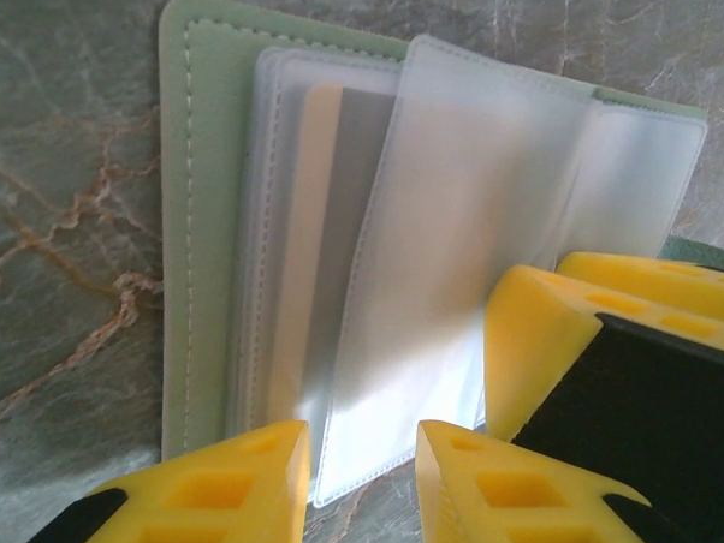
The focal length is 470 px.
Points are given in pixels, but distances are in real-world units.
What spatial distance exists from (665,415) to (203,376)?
79mm

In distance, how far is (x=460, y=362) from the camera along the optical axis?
0.123m

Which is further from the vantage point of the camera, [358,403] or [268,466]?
[358,403]

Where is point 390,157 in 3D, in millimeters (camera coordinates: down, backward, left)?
(-21, -88, -5)

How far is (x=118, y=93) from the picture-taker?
0.215 ft

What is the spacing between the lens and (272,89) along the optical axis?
73mm

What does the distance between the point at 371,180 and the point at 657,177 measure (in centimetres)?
11.2

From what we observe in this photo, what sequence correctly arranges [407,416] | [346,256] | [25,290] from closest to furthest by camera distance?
[25,290] → [346,256] → [407,416]

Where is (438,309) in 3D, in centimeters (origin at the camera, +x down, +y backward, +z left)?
(0.9, -11.0, -1.8)

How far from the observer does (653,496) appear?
73 millimetres

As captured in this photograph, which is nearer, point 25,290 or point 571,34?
point 25,290

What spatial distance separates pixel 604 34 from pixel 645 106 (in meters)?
0.033

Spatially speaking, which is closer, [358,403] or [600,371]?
[600,371]

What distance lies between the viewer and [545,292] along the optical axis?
0.094 metres

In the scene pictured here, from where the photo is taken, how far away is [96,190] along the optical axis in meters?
0.069

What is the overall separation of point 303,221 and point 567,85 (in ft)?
0.248

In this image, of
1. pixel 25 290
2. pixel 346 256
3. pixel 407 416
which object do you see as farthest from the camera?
pixel 407 416

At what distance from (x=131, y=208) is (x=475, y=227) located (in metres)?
0.070

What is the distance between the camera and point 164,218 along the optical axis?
7.6 cm

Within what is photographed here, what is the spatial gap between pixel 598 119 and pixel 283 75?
0.086 meters

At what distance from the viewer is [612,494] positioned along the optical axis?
6.3 cm

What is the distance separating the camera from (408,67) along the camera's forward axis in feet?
0.275

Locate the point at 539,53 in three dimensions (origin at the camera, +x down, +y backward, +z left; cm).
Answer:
(-4.9, -10.6, -4.0)
